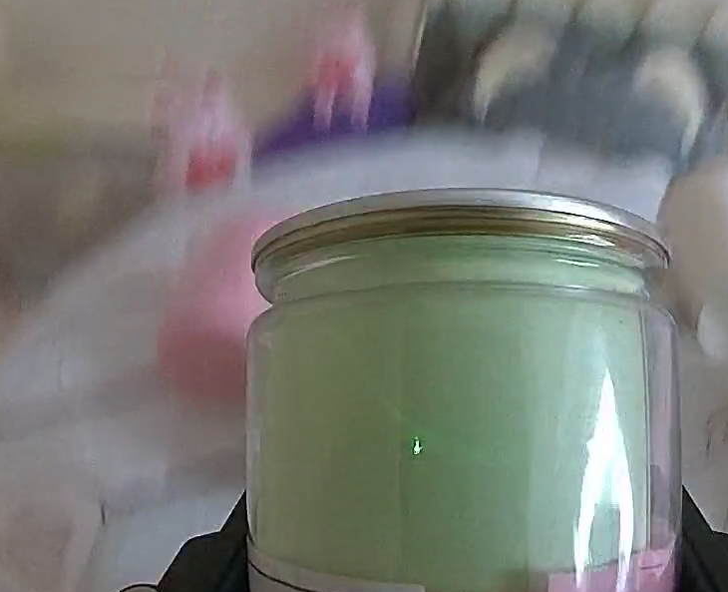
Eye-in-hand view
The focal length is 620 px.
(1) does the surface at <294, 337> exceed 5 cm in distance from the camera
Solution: Yes
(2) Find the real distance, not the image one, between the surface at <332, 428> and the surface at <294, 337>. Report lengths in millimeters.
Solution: It comes to 13 mm.
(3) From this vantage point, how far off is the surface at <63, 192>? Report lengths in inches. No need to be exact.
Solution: Somewhere near 40 in.
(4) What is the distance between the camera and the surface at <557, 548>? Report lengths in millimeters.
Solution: It's about 62 mm away.
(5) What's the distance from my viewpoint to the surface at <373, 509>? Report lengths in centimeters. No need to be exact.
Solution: Its depth is about 7 cm.
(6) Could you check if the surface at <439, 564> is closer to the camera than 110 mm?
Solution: Yes
